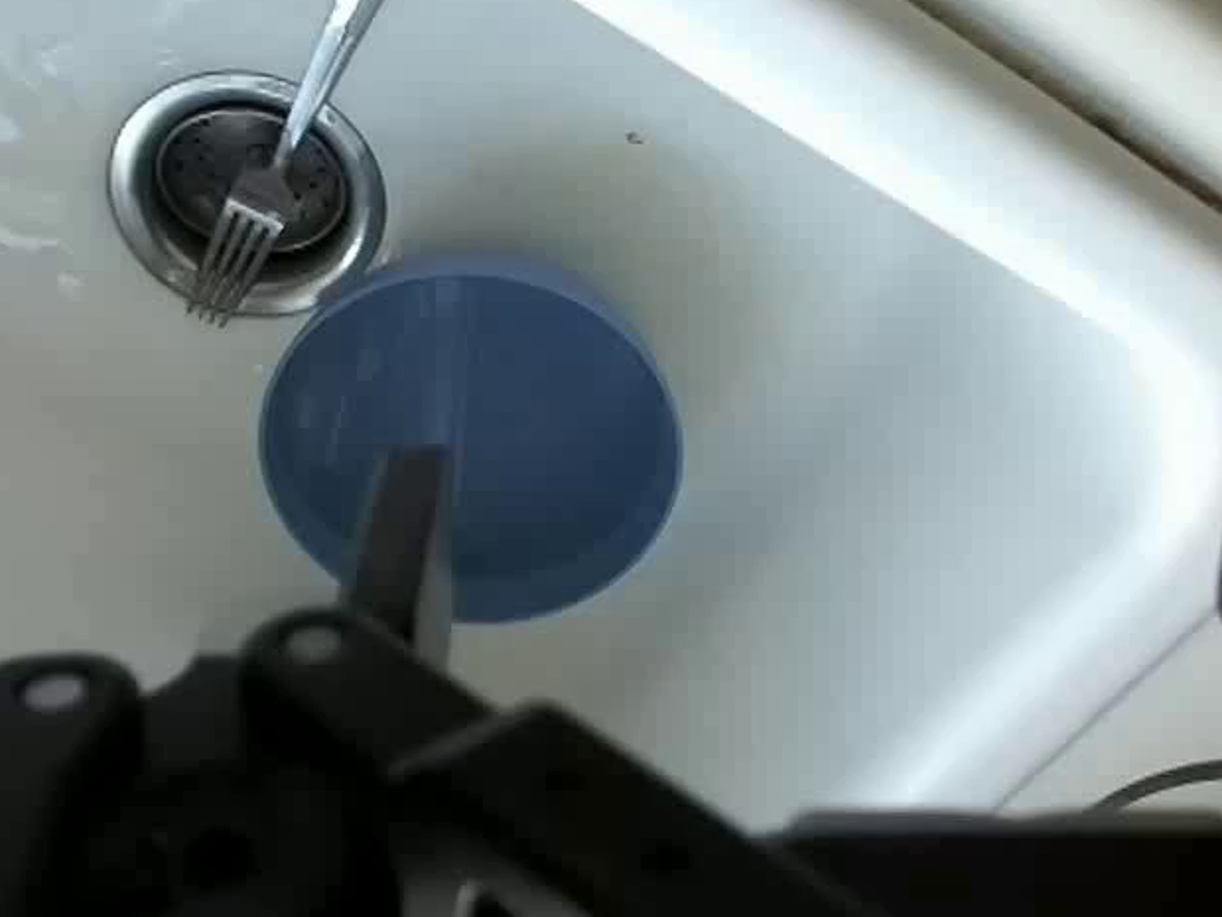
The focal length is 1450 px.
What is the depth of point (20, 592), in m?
0.697
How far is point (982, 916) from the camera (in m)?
0.088
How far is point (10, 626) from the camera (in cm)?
70.2
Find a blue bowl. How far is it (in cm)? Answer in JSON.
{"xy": [460, 353], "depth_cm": 63.5}
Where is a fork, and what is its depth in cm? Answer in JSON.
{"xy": [259, 192], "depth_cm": 62.5}
